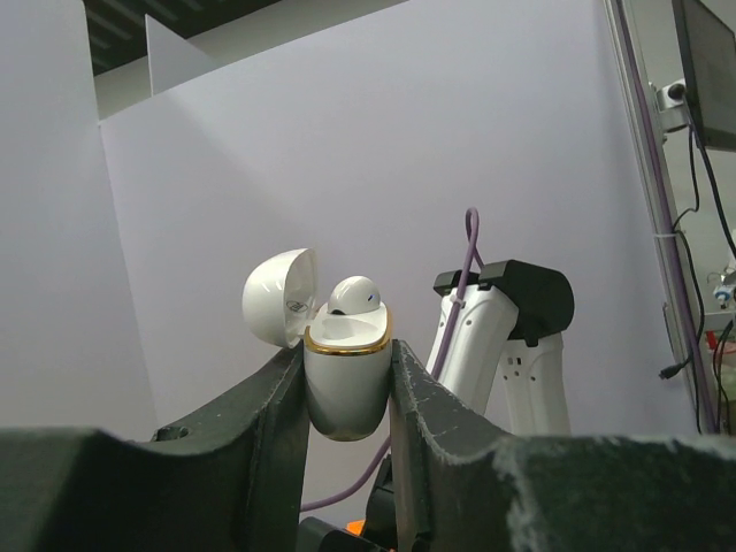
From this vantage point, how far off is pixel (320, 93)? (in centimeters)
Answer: 84.1 centimeters from the camera.
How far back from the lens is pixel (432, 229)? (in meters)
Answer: 0.800 meters or so.
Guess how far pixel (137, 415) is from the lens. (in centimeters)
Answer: It's about 92.6 centimeters away.
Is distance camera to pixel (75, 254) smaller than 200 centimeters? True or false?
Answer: true
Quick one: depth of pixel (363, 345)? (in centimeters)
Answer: The depth is 11.2 centimeters.
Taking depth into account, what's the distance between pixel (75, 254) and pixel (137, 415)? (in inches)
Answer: Straight line: 13.7 inches.
